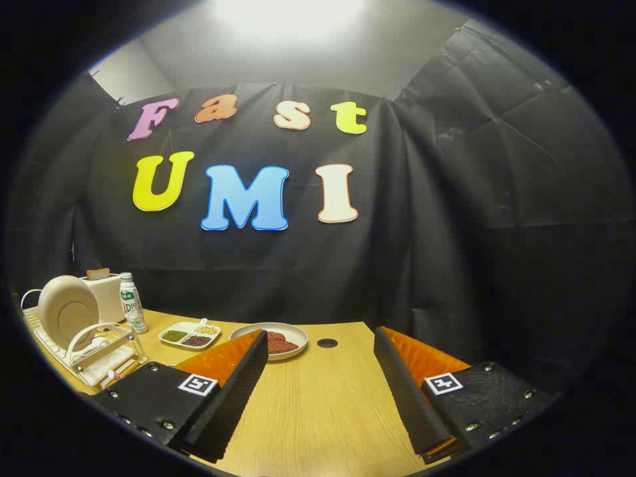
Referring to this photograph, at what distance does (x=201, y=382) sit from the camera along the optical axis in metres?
0.061

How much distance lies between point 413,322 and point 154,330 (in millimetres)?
881

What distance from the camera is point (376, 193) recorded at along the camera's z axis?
0.878 meters

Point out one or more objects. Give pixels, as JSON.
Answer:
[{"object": "white wire dish rack", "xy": [94, 354]}]

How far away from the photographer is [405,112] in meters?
0.880

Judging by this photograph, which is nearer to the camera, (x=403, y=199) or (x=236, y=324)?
(x=236, y=324)

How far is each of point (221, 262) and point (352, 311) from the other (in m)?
0.546

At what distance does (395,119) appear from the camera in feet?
3.089

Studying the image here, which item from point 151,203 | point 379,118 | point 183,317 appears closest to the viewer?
point 183,317

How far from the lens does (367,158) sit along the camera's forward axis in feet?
2.988

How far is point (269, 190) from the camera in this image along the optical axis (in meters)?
0.845

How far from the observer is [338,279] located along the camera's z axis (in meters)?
0.810

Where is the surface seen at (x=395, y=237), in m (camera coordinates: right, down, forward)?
(0.312, -0.007, 0.834)

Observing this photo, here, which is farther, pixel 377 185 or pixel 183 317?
pixel 377 185

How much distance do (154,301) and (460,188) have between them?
126.6 centimetres

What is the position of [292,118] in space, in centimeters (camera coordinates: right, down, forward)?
(-12.8, -67.0, 90.6)

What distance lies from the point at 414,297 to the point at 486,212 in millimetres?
451

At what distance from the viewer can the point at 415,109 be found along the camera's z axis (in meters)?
0.812
